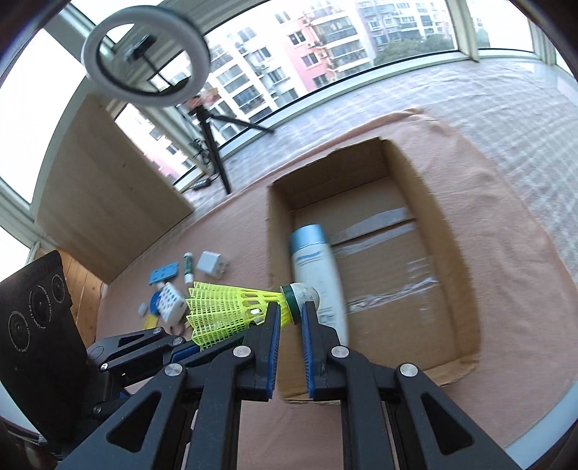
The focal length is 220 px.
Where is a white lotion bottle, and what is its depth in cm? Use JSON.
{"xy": [314, 263], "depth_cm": 23.5}
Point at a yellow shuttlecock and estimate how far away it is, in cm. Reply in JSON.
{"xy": [221, 310], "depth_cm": 12.0}
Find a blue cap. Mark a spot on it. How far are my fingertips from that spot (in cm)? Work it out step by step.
Where the fingertips would meet: pixel (291, 312), depth ≈ 12.9 cm
Blue cap: pixel (307, 235), depth ≈ 25.4 cm
Forward = object depth - fingertip depth = 25.4 - 12.9 = 12.5 cm
Right of the fingertips ≈ 1.9 cm
Down from the fingertips ≈ -5.3 cm
Total distance = sqrt(forward^2 + right^2 + down^2) = sqrt(12.5^2 + 1.9^2 + (-5.3)^2) = 13.7 cm
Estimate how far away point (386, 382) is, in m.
0.062
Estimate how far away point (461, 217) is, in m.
0.203
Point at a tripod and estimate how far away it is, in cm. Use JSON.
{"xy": [201, 111], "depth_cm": 36.1}
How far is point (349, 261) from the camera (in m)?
0.252
